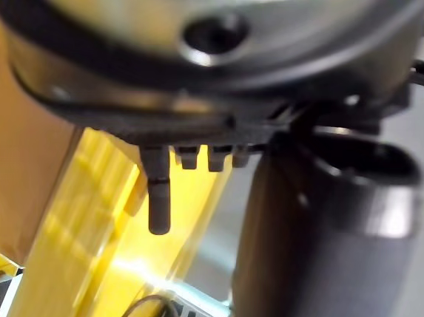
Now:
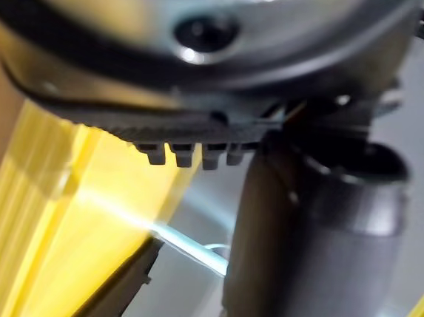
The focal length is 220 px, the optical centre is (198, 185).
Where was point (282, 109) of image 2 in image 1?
on the gripper
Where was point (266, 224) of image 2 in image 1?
on the gripper
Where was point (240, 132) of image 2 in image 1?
on the gripper
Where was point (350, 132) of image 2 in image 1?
on the gripper
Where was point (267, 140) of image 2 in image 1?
on the gripper
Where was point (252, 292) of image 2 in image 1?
on the gripper
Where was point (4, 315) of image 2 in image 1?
out of view
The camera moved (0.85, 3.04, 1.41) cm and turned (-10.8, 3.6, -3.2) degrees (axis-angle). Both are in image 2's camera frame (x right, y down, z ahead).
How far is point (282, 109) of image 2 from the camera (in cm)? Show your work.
In image 1: it moves with the camera, so can't triangulate
Estimated depth ≈ 5.2 cm
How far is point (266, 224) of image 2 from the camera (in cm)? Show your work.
In image 1: it moves with the camera, so can't triangulate
Estimated depth ≈ 6.1 cm
